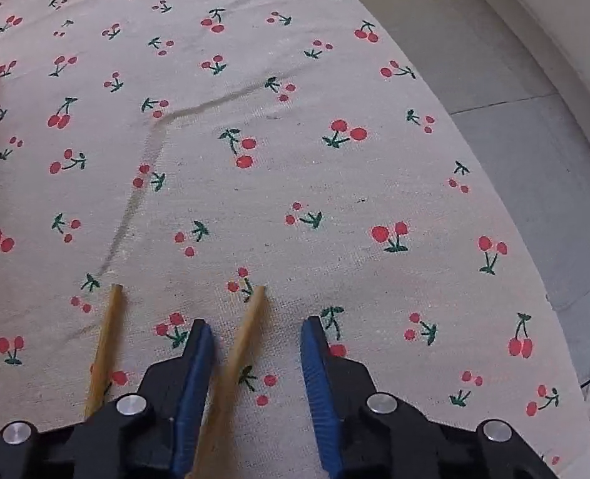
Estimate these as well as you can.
1. Is point x=520, y=134 farther from the camera than point x=101, y=64? Write 1 for yes and 0 for no.
1
2. Going by depth from the camera, is point x=544, y=99 the nearer one relative to point x=540, y=229? Write 1 for yes and 0 for no.
0
3. Let me know the depth of point x=563, y=418. Use centimeters.
Around 11.9 cm.
4. Can you tell me which is farther away, point x=19, y=91 or point x=232, y=286?
Farther: point x=19, y=91
5. what is distance between point x=520, y=134 and point x=540, y=229
Use centimeters.
About 14.4 cm apart.
6. Any idea how far point x=101, y=64 is from point x=232, y=286 in centimeters?
Around 12.6 cm, point to point.
